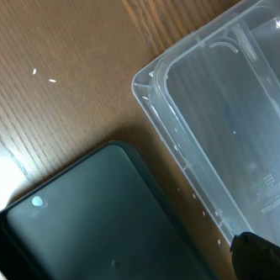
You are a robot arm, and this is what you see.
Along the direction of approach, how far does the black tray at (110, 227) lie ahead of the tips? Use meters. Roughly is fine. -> ~0.18 m.
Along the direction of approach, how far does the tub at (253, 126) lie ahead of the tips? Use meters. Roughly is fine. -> ~0.23 m.
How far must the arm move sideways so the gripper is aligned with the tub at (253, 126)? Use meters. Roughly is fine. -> Right by 0.17 m.
